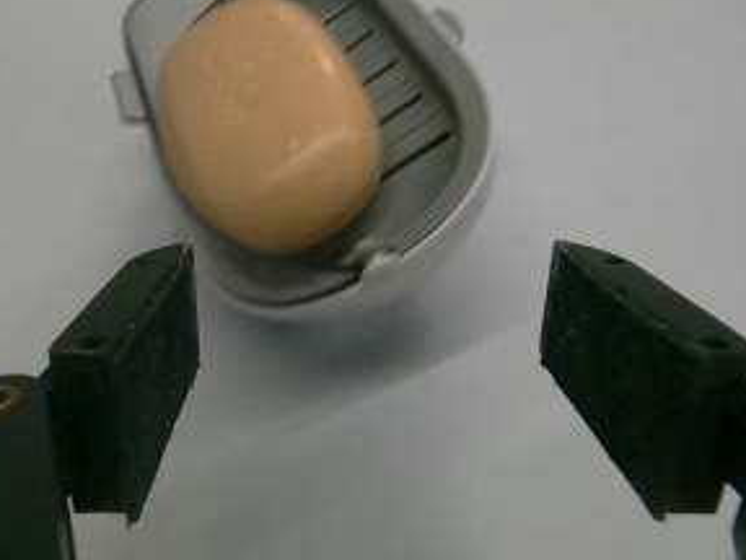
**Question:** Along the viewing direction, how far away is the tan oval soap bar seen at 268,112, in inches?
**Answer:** roughly 5.3 in

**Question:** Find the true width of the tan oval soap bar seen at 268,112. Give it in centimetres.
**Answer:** roughly 5.2 cm

